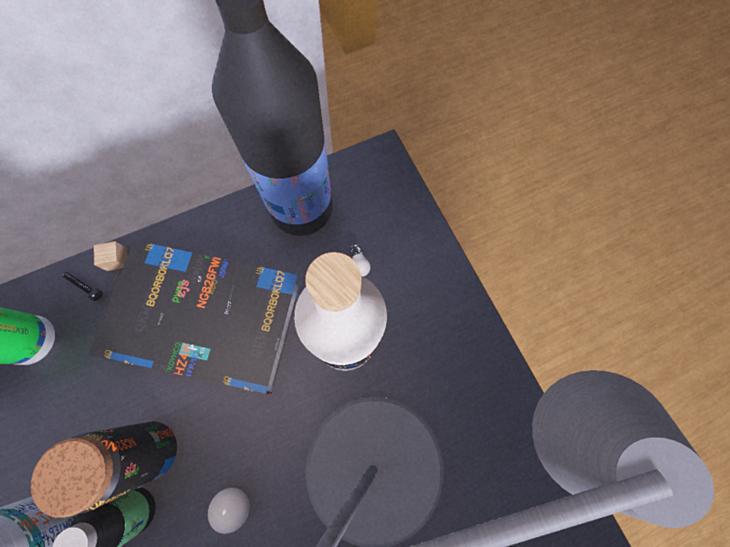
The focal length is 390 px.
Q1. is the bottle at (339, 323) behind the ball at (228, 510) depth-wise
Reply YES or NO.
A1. NO

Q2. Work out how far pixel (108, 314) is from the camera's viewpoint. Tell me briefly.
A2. 46.7 centimeters from the camera.

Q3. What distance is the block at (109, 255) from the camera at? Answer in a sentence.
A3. It's about 49.6 centimeters away.

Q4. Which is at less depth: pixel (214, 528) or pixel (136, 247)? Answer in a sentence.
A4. I'd say pixel (214, 528).

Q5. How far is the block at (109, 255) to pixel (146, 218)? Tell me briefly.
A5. 63.2 centimeters

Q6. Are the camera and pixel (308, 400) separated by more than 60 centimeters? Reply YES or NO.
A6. NO

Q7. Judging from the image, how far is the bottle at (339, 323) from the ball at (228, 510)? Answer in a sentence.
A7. It's about 28.9 centimeters.

